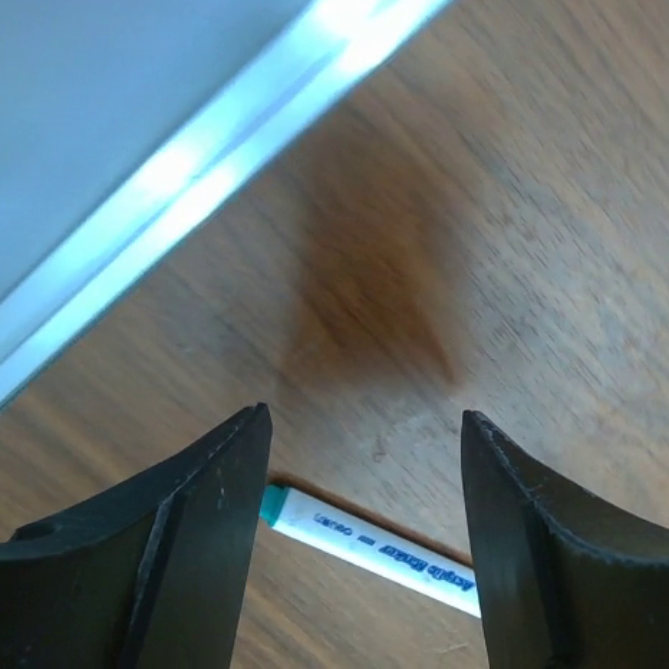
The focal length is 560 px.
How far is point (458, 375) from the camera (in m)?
0.162
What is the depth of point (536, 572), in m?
0.072
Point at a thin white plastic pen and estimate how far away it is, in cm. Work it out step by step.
Pixel: (290, 511)
Edge pixels: (364, 569), (382, 530)
Size in the image = √((382 - 364)² + (569 - 530)²) = 43 px
True size ≈ 1.3 cm
Depth = focal length × true size / size in the image = 560 × 1.3 / 43 = 16.9 cm
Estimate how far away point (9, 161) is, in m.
0.144
